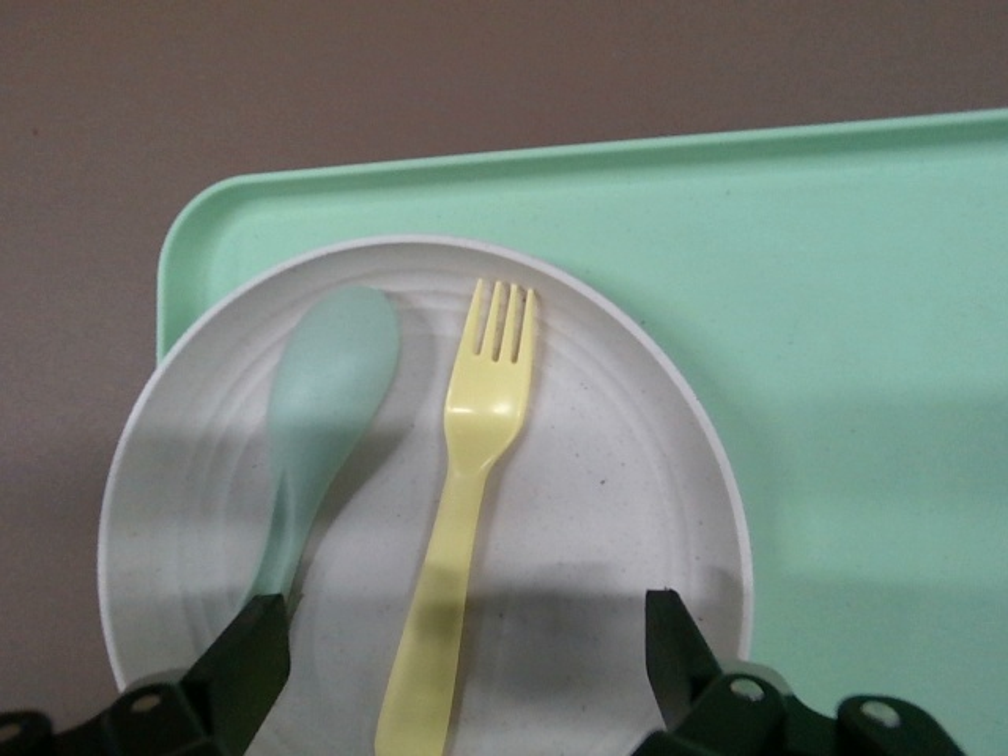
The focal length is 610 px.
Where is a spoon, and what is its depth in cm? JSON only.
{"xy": [340, 353], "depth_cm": 18.3}
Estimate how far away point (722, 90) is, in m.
0.197
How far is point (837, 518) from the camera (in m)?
0.180
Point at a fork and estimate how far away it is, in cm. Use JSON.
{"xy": [492, 374], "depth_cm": 18.8}
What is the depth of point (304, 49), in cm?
22.4
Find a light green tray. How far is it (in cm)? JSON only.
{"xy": [816, 271], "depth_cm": 18.6}
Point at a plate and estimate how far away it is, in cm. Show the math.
Pixel: (615, 503)
Edge pixels: (106, 496), (737, 496)
Apparent size = 737 - 106 = 631 px
Real size: about 18.7 cm
Depth = focal length * real size / apparent size = 610 * 18.7 / 631 = 18.1 cm
